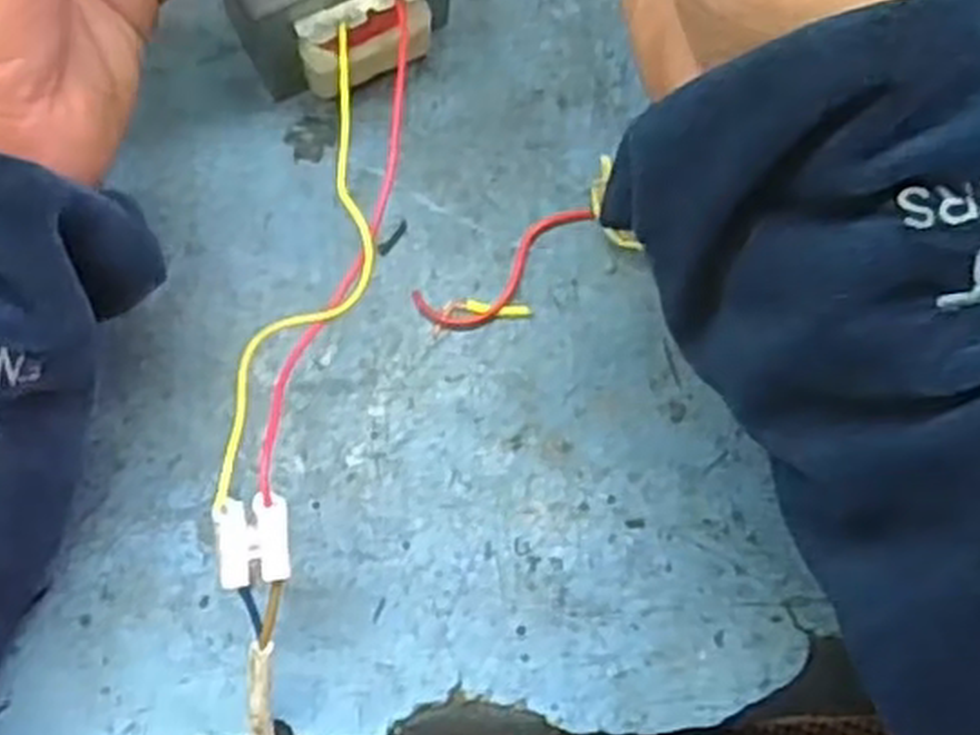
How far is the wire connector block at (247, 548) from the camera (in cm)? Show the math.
Opposite edges: (258, 494), (257, 586)
Real span ≈ 2.3 cm
Apparent span = sqrt((258 - 257)^2 + (586 - 494)^2) = 92 px
Focal length ≈ 1120 px
Depth = focal length * real span / apparent span = 1120 * 2.3 / 92 = 28.0 cm
